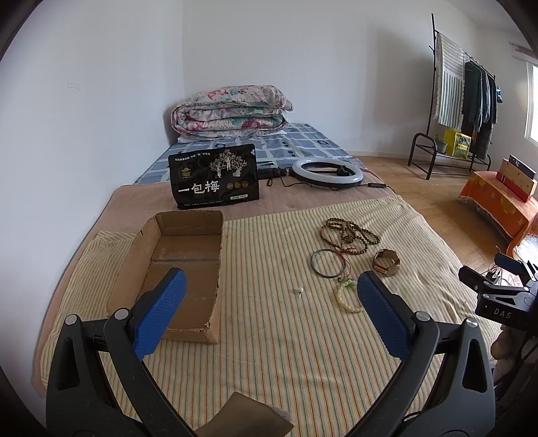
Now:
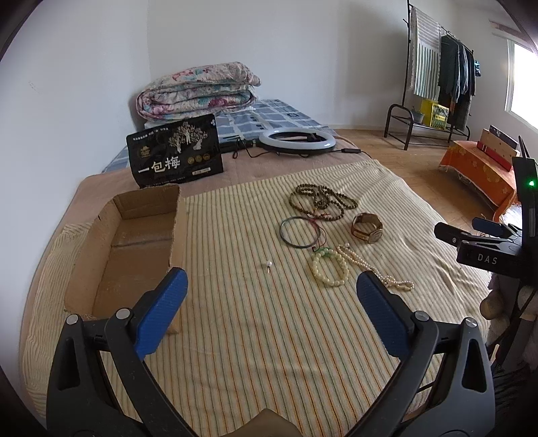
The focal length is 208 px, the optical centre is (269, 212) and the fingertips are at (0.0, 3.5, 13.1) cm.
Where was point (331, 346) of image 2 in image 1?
[347, 361]
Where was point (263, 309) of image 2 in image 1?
[293, 328]
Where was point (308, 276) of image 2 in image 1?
[332, 302]
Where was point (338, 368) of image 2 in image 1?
[351, 381]
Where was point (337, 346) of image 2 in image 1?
[352, 362]
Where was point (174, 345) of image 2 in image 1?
[212, 353]
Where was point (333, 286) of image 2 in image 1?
[353, 312]
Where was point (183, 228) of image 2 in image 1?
[224, 250]
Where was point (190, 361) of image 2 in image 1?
[226, 368]
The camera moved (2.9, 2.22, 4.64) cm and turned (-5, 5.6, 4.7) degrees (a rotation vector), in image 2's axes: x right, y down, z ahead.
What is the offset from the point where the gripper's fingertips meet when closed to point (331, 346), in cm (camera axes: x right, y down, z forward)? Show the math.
In image 1: (347, 361)
Lens distortion: too large to triangulate
Depth: about 19.8 cm
Right of the camera: about 7.2 cm
Down from the camera: about 15.7 cm
Offset = (right, down, depth) - fingertips = (7.2, 15.7, 19.8) - (0.0, 3.5, 13.1) = (7.2, 12.2, 6.7) cm
Would the fingertips close on that exact spot? no
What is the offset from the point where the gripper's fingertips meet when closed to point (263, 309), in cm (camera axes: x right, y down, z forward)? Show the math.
In image 1: (293, 328)
Lens distortion: too large to triangulate
Depth: about 24.0 cm
Right of the camera: about -0.7 cm
Down from the camera: about 12.3 cm
Offset = (right, down, depth) - fingertips = (-0.7, 12.3, 24.0) - (0.0, 3.5, 13.1) = (-0.7, 8.8, 10.9) cm
Would the fingertips close on that exact spot? no
